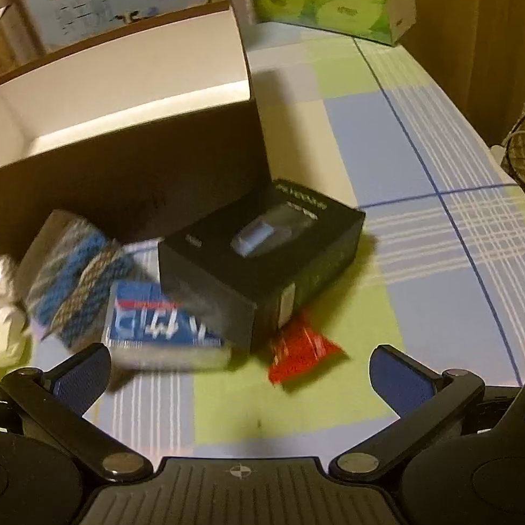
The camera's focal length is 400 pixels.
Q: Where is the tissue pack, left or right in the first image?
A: Left.
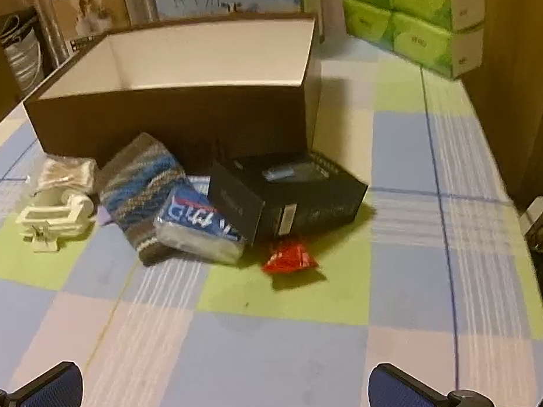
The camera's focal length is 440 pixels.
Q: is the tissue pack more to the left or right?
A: Right.
